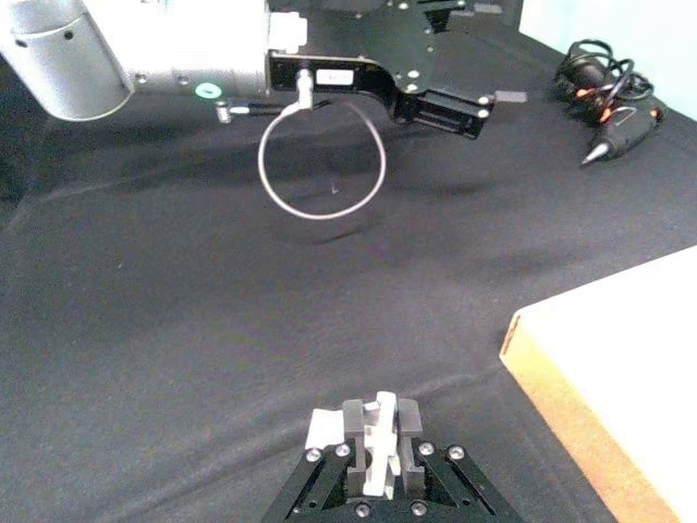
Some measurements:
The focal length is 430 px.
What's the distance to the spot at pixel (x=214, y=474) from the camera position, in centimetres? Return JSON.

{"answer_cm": 19.6}

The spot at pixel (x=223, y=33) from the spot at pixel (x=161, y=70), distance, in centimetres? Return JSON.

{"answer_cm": 4.0}

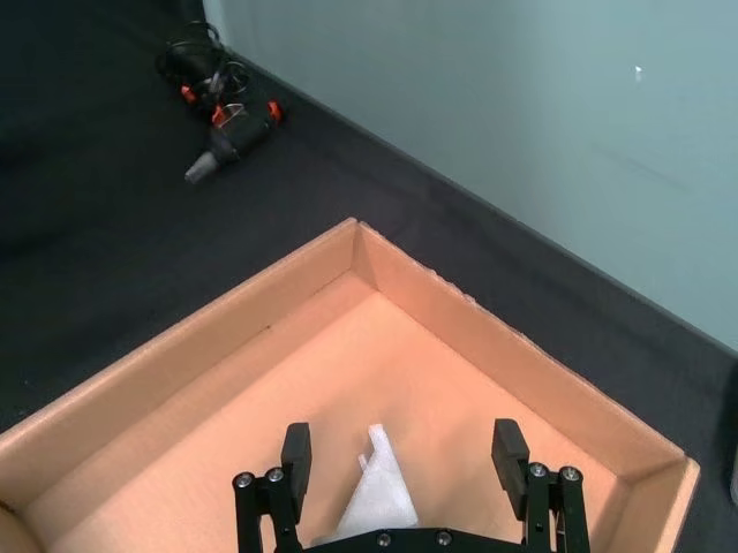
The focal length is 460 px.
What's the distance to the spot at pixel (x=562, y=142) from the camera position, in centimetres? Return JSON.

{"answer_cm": 55.6}

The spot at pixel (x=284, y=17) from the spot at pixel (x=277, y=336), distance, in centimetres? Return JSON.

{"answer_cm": 71.2}

